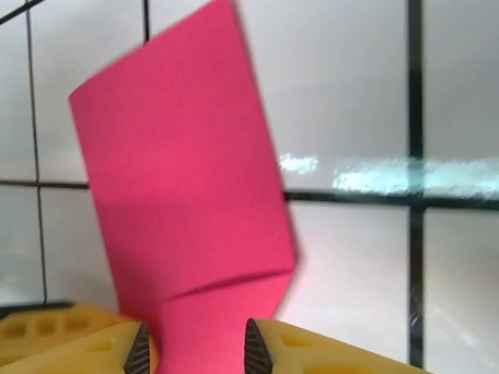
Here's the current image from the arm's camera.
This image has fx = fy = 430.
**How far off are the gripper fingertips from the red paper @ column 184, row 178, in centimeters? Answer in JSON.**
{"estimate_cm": 8.1}

